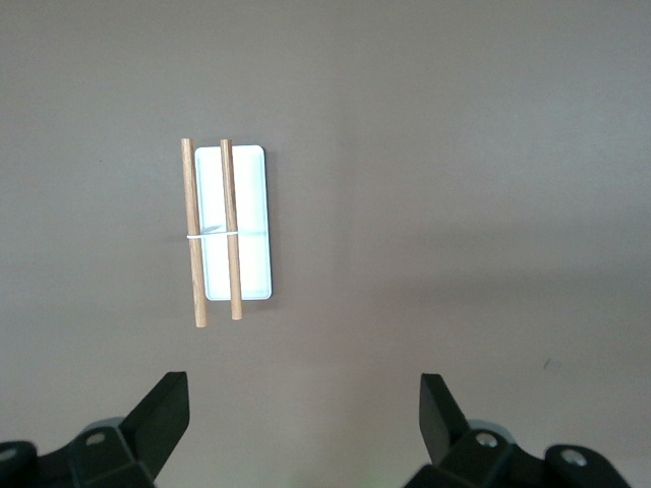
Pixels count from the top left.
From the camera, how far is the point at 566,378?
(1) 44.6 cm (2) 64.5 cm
(2) 64.5 cm

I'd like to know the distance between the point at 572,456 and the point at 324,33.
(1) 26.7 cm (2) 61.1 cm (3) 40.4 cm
(2) 61.1 cm

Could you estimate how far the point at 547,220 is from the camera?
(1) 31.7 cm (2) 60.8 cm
(2) 60.8 cm

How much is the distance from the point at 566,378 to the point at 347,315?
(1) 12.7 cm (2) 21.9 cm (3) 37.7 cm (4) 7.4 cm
(3) 37.7 cm

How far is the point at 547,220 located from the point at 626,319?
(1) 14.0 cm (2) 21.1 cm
(2) 21.1 cm

